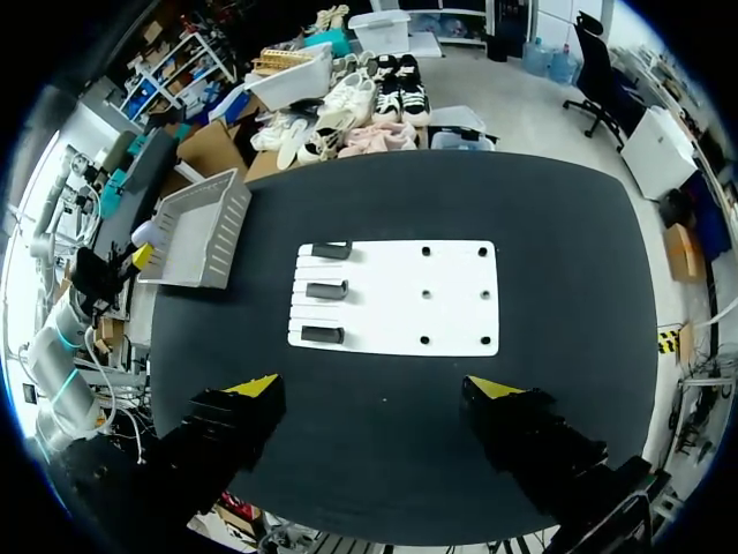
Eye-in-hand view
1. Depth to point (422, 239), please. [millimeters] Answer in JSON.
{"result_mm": 347}
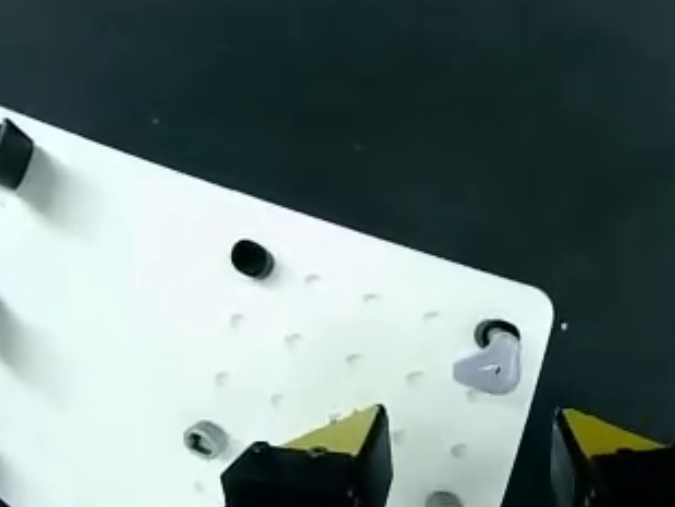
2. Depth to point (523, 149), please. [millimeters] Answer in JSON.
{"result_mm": 159}
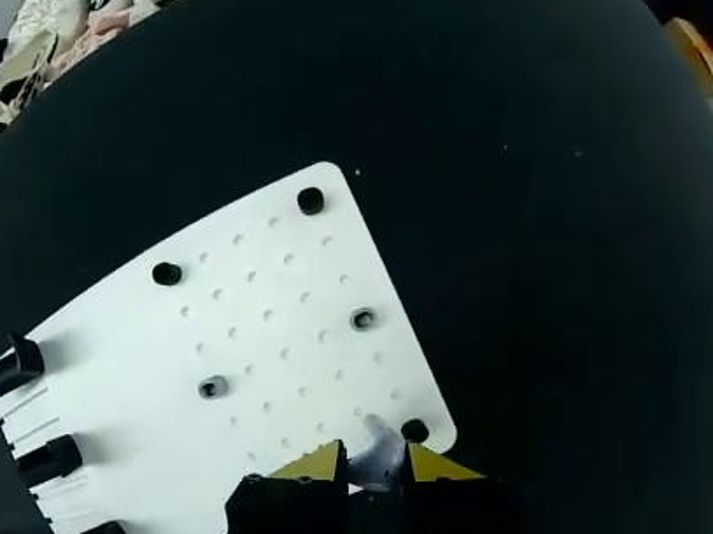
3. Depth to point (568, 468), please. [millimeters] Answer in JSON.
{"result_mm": 174}
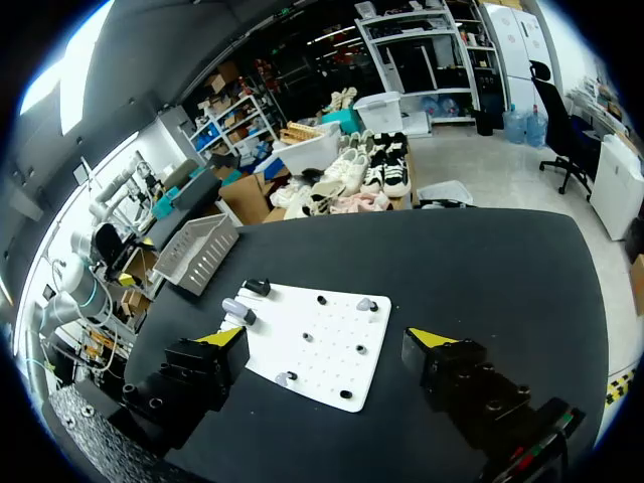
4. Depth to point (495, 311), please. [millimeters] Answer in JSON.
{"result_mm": 200}
